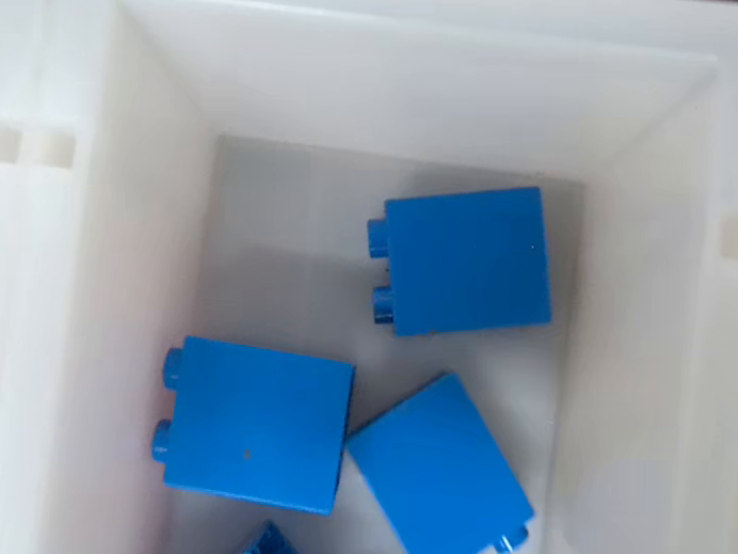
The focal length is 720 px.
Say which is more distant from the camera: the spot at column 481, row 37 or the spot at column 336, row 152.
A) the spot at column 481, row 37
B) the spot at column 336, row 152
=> B
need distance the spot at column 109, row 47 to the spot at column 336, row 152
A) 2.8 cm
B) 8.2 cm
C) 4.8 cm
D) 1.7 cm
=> B
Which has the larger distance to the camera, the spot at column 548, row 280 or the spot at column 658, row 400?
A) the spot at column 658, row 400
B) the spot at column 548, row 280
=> B
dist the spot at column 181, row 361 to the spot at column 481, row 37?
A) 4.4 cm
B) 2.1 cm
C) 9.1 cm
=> C
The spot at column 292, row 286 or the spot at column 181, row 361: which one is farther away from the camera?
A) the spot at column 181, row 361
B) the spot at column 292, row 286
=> B
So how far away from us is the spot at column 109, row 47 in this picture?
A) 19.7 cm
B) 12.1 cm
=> B
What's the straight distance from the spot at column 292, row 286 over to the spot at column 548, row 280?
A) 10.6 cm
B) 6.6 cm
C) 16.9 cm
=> B
